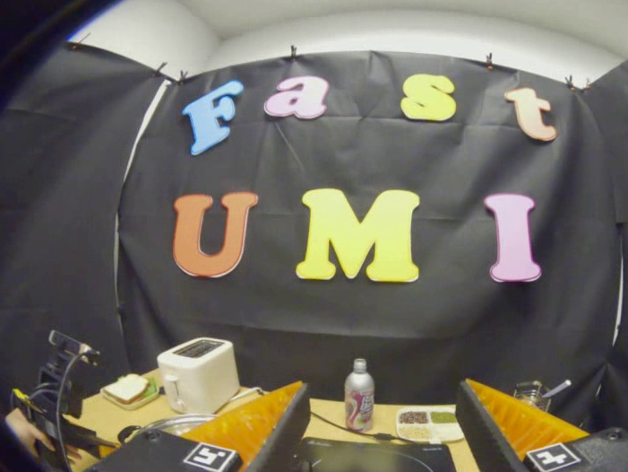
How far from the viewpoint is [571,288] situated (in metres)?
0.622

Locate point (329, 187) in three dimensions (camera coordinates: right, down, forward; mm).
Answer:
(44, -173, 910)

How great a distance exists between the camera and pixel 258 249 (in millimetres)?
922

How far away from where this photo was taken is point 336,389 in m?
0.787

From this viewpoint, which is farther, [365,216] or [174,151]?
[174,151]

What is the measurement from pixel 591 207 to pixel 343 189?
0.869 m

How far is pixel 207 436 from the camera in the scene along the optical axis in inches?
3.21

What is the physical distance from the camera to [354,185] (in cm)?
89.5

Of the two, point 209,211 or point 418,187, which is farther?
point 209,211

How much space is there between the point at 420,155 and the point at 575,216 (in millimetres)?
581

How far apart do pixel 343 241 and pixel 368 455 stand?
0.650m

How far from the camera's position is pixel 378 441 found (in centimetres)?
44.6

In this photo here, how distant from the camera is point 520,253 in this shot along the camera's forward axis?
27.85 inches

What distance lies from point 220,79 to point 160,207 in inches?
28.22

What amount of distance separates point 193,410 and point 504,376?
35.08 inches

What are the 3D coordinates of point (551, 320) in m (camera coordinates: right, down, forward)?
(0.715, 0.277, 0.626)

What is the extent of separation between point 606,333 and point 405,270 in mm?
771

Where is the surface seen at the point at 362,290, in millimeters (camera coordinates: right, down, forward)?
(140, 179, 824)

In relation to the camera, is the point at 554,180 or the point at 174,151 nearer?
the point at 554,180

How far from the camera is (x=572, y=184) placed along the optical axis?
2.247 ft

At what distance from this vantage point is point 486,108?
0.849 meters
